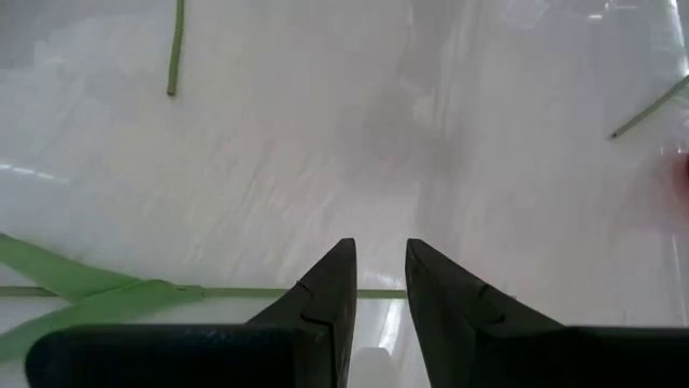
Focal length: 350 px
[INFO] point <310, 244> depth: 203 millimeters
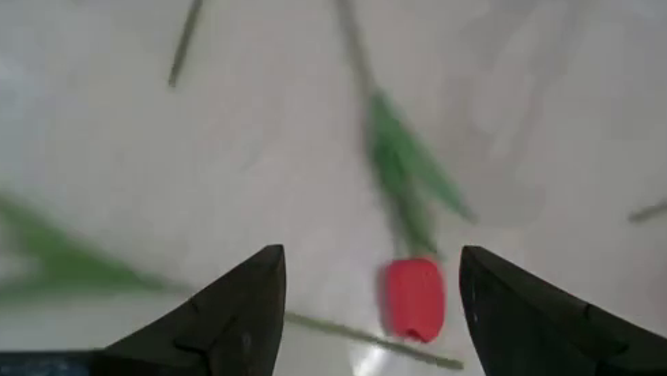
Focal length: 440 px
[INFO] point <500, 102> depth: 315 millimeters
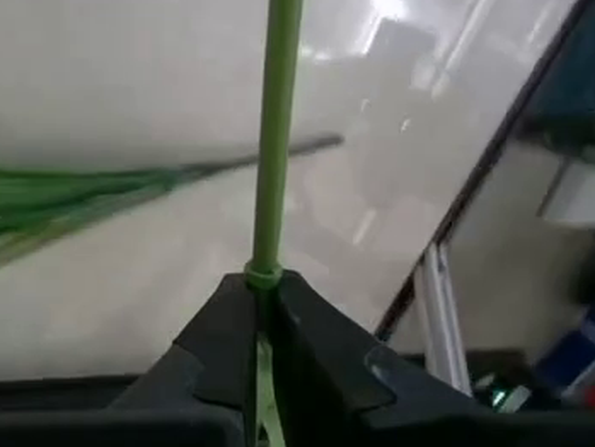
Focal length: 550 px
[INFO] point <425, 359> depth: 441 millimeters
